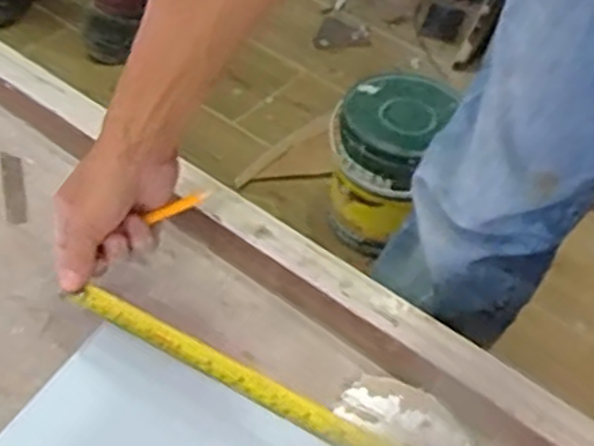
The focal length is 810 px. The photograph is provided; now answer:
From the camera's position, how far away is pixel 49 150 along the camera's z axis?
0.724m

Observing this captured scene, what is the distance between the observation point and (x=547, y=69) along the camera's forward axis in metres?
0.539

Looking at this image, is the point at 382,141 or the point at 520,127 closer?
the point at 520,127

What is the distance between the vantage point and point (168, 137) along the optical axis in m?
0.530

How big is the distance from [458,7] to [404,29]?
5.78 inches

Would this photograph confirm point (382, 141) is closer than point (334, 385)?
No

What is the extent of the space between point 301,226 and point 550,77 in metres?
0.735

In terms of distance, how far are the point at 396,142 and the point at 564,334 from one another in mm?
380

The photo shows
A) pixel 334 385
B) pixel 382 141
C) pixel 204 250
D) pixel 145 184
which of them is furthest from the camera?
pixel 382 141

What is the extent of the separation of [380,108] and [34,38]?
71.9 cm

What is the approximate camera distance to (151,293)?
64.0 cm

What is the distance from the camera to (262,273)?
635mm

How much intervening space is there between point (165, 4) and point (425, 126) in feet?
2.186

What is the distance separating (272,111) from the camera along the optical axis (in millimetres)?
1314

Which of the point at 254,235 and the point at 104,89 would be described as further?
the point at 104,89

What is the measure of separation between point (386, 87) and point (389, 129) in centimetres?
8.2

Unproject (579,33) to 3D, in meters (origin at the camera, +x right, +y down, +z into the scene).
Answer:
(0.176, -0.118, 0.509)

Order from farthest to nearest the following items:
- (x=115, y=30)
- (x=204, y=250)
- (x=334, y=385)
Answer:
(x=115, y=30), (x=204, y=250), (x=334, y=385)

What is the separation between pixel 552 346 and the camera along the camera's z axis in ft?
3.737

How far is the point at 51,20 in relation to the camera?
1.469 meters

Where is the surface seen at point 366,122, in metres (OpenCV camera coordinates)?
(0.089, -0.130, 1.042)

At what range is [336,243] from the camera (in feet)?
4.078

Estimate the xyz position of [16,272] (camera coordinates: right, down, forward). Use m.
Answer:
(-0.227, 0.040, 0.644)
